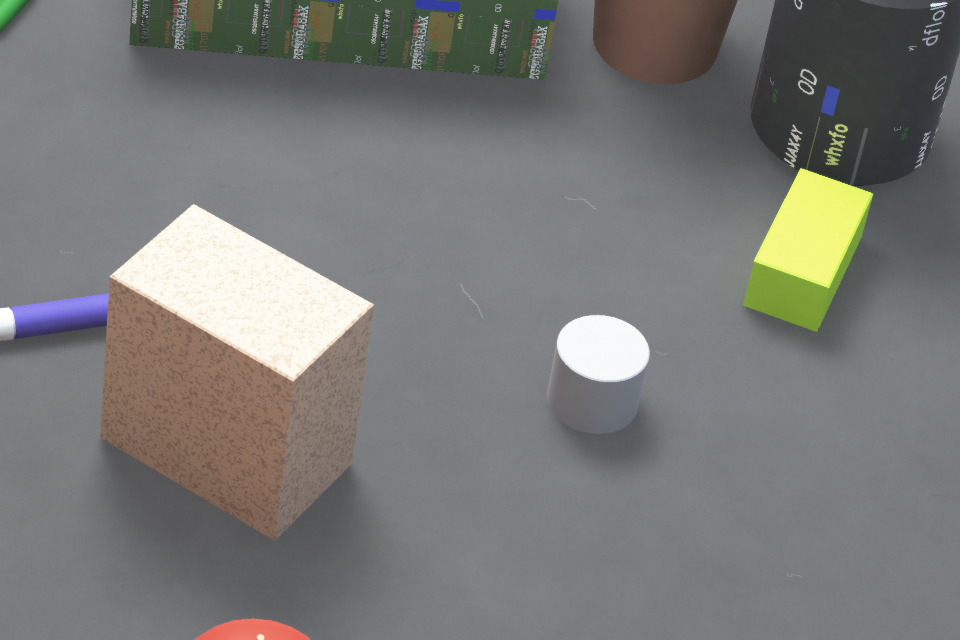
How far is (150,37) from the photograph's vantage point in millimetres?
1426

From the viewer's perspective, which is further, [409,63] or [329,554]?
[409,63]

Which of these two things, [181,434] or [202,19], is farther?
[202,19]

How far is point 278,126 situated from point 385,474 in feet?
0.656

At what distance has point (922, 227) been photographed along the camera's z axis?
1.407 metres

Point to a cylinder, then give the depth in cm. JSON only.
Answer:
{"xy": [597, 374], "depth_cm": 127.9}

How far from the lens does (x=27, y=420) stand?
4.161 feet

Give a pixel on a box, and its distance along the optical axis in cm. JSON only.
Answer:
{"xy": [234, 370], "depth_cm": 119.5}

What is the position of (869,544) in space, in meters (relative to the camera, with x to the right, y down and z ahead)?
(0.149, 0.086, 1.275)

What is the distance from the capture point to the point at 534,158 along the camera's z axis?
1.409m

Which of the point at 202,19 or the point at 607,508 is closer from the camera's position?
the point at 607,508

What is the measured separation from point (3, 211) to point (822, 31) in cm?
34.2

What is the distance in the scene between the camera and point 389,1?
1.413 metres

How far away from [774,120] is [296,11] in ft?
0.683

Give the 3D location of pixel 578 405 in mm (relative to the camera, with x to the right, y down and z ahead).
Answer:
(38, 33, 1289)

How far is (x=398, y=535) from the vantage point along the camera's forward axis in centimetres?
124.9

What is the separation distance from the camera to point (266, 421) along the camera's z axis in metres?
1.201

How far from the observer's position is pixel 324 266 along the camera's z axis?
1.347 metres

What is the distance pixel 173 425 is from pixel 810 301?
274 millimetres
